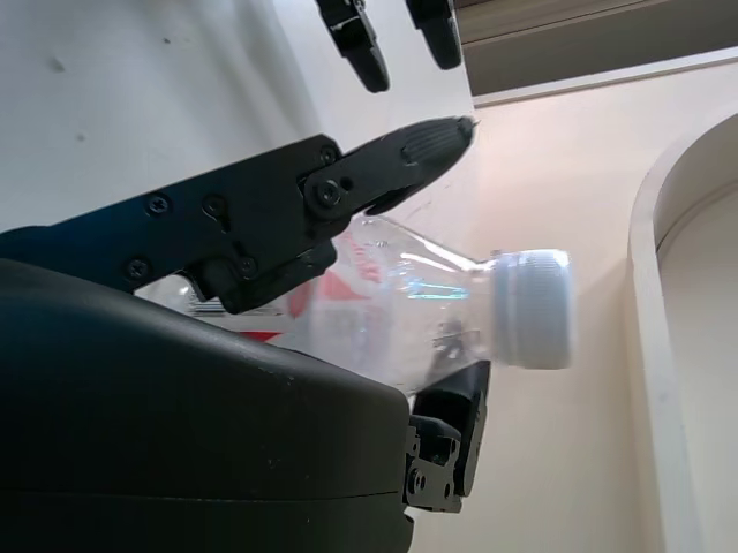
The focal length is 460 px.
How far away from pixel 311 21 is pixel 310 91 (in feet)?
0.170

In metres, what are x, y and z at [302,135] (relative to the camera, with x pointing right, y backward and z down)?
(-0.053, -0.318, -0.100)

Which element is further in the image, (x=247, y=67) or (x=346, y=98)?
(x=346, y=98)

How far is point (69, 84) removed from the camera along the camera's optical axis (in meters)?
0.169

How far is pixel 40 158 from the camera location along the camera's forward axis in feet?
0.523

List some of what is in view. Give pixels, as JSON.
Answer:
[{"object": "bottle", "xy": [450, 289]}]

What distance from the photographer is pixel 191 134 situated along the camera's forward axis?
0.737ft

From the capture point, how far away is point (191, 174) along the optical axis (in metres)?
0.224

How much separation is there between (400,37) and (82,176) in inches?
16.50

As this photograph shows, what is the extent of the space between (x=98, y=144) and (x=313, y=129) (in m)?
0.172

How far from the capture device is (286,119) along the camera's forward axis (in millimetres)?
301

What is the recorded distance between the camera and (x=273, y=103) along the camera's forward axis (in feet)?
0.943

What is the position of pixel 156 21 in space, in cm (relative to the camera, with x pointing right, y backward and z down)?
(-10.1, -20.5, -11.7)

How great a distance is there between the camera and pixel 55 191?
0.164 meters

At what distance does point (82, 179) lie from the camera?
0.173 metres

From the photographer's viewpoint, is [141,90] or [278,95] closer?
[141,90]

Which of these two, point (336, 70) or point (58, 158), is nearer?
point (58, 158)

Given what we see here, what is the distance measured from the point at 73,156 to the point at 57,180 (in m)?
0.012
